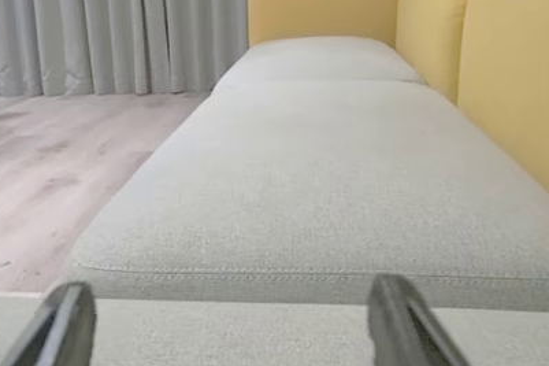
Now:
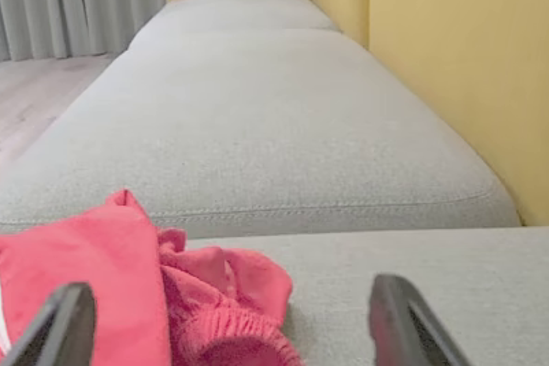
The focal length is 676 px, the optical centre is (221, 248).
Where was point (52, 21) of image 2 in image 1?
[137, 58]
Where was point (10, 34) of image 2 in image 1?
[95, 69]
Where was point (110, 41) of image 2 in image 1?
[190, 80]
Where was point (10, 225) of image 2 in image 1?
[101, 271]
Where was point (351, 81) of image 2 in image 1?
[444, 141]
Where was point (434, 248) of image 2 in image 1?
out of view
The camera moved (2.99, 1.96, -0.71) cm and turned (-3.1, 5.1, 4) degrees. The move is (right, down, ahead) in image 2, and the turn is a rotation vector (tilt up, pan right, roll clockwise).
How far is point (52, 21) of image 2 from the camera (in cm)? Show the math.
Match in image 1: (137, 58)
Lens distortion: small
With the camera's turn undone = (137, 58) rotated by (3.1, -5.1, -4) degrees = (58, 23)
Shift in x = 58 − 52 = 6 px, too small to triangulate
Depth ≈ 362.7 cm
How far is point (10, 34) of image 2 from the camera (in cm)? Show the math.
Match in image 1: (95, 69)
Lens distortion: small
With the camera's turn undone = (95, 69) rotated by (3.1, -5.1, -4) degrees = (15, 37)
Shift in x = 15 − 10 = 5 px, too small to triangulate
Depth ≈ 365.6 cm
